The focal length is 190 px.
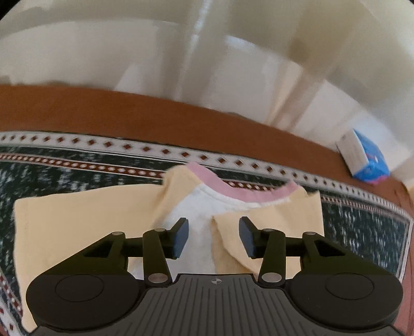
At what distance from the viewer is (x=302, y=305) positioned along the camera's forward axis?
0.138 ft

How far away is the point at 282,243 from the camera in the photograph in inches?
3.43

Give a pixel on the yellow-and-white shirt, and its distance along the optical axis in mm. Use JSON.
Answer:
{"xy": [85, 222], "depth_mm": 145}

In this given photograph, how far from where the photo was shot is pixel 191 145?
0.235m

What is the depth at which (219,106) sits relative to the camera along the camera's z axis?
0.294 meters

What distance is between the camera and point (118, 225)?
6.12 inches

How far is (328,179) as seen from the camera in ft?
0.940

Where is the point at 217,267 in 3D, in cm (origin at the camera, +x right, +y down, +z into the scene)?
(0.4, 8.8, 16.7)

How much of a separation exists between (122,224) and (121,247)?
88 mm

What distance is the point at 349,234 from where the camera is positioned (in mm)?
243

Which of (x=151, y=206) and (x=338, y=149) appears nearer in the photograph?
(x=151, y=206)

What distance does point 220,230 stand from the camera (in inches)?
7.01

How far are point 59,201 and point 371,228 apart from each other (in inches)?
18.80

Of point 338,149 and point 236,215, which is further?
point 338,149

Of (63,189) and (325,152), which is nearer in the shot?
(63,189)

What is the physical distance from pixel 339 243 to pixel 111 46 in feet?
1.392

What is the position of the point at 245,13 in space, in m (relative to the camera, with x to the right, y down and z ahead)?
(0.037, -0.182, 0.161)

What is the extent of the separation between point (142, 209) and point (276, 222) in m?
0.139
